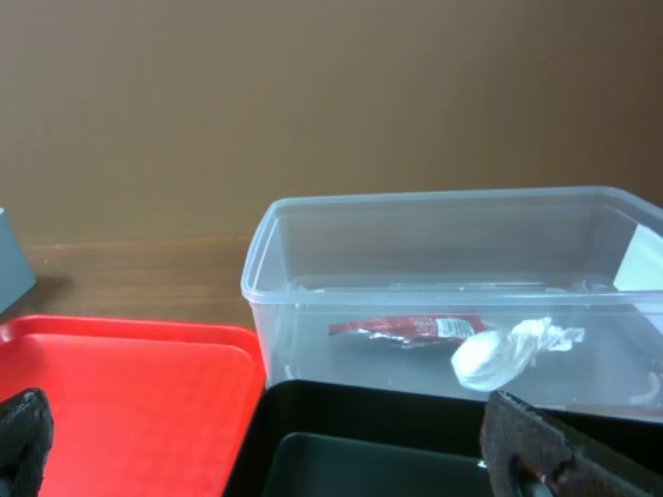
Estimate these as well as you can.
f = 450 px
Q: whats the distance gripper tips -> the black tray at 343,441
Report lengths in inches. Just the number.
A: 9.4
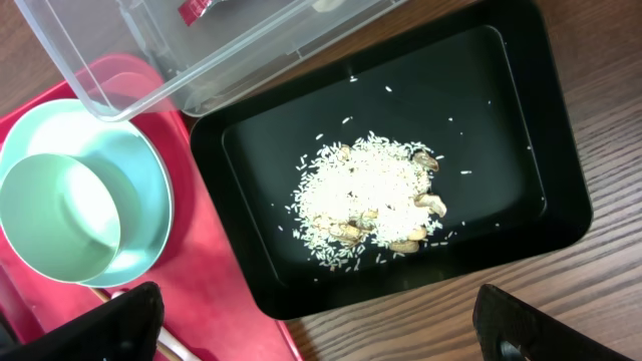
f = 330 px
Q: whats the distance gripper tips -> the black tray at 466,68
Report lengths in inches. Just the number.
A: 9.3
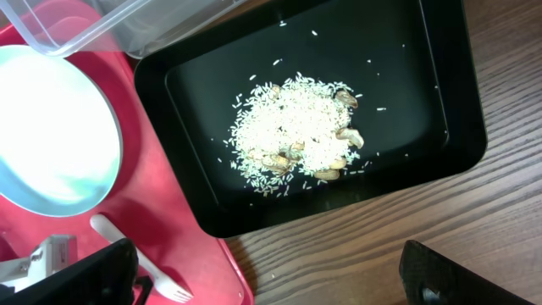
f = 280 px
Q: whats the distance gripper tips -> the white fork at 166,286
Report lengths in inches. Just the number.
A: 12.1
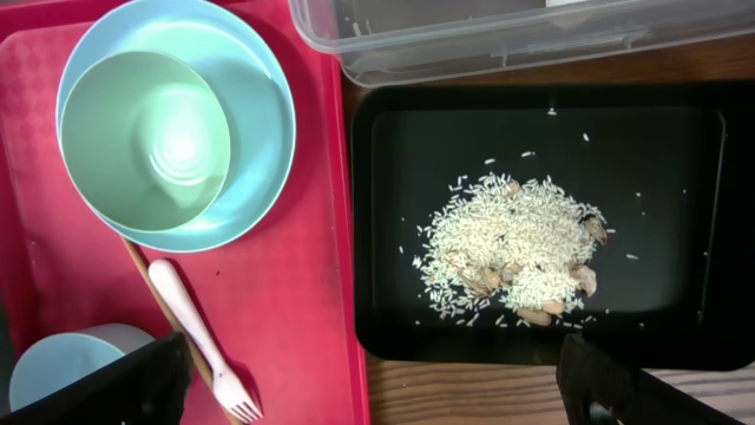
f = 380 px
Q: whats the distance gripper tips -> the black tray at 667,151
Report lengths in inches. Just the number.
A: 11.2
